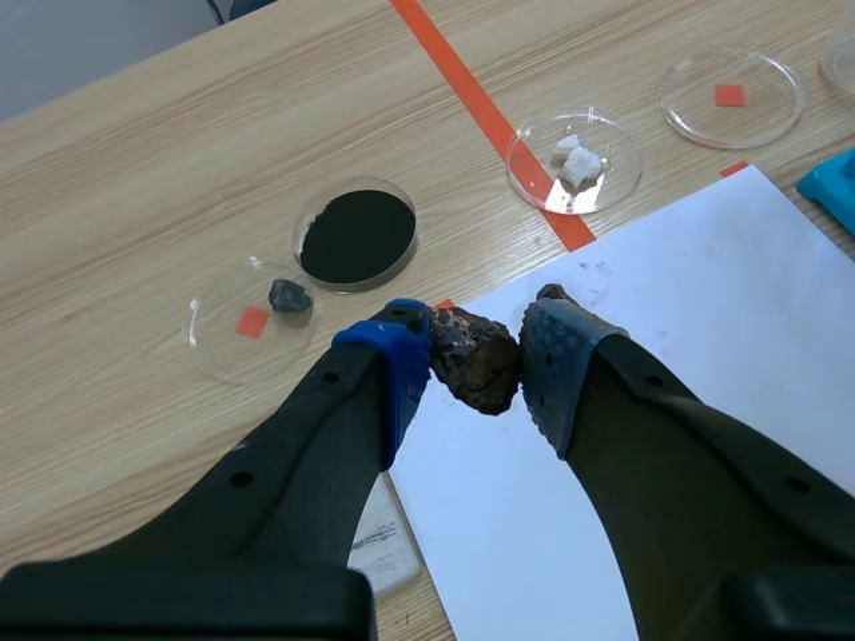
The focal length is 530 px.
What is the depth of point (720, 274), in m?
0.317
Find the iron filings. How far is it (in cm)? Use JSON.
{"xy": [358, 235], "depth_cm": 37.1}
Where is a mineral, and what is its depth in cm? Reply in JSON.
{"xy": [472, 349], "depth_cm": 14.4}
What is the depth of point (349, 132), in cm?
42.4
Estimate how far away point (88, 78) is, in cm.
92.2
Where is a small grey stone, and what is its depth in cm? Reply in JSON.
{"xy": [291, 297], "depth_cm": 34.0}
